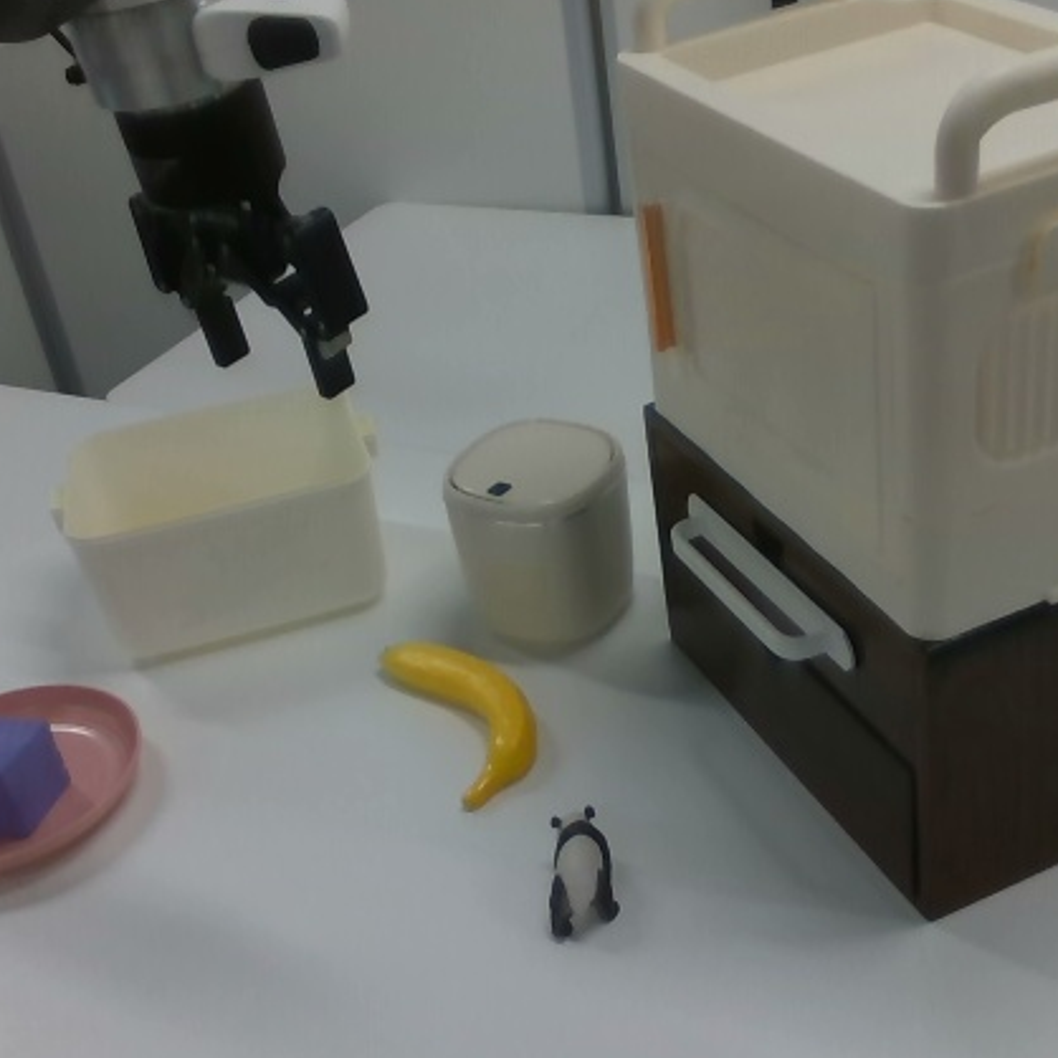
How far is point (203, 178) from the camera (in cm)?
75.6
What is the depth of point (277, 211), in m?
0.784
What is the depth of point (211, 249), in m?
0.814
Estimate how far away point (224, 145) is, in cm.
75.1
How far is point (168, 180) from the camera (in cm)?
75.8
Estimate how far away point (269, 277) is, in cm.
80.3
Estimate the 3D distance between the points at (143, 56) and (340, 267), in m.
0.135
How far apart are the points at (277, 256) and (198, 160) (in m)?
0.068
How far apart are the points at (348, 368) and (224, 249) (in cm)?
8.8
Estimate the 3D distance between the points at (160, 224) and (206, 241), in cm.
4.8
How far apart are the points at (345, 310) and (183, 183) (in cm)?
10.0
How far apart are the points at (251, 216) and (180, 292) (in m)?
0.114
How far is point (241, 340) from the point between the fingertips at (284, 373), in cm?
4.5
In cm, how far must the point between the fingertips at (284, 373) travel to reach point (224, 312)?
5.2
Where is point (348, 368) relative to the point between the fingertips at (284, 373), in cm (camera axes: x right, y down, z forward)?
4.1, 0.2, -4.0
